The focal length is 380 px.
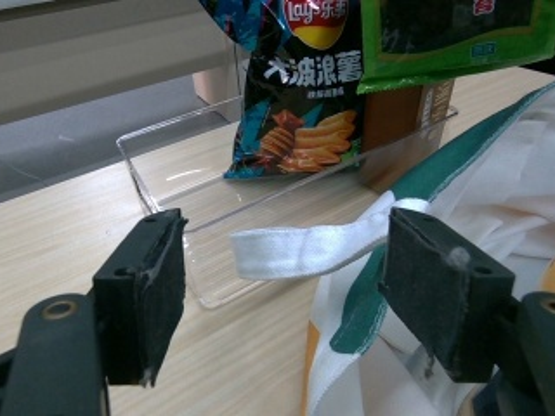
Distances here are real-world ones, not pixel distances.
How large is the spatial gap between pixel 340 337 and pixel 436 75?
0.644ft

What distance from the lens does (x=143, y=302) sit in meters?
0.069

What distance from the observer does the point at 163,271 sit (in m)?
0.079

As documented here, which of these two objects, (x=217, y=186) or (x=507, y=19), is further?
(x=217, y=186)

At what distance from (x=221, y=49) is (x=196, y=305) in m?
1.501

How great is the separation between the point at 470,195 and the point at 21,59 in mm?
1441

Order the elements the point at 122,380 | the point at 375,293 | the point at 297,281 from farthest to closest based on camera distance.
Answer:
the point at 297,281, the point at 375,293, the point at 122,380

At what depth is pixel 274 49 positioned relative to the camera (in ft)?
0.952

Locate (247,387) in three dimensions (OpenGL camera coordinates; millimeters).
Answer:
(-19, -110, -230)

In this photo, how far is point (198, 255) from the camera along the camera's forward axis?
317 mm

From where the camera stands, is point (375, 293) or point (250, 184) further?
point (250, 184)

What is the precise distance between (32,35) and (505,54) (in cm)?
141.3

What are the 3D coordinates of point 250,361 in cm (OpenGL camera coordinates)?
(-1.8, -10.0, -24.3)

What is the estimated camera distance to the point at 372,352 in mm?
216

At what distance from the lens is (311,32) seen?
11.12 inches

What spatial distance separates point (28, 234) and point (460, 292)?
15.25 inches

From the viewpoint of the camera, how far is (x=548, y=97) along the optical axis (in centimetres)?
19.9

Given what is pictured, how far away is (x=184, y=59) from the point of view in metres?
1.507

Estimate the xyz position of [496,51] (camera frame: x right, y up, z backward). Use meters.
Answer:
(0.136, 0.098, -0.241)

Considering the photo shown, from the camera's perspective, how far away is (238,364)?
9.52 inches

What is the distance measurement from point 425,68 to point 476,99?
0.311 meters

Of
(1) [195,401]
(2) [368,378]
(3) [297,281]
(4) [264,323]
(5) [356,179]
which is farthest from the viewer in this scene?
(5) [356,179]

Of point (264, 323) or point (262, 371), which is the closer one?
point (262, 371)
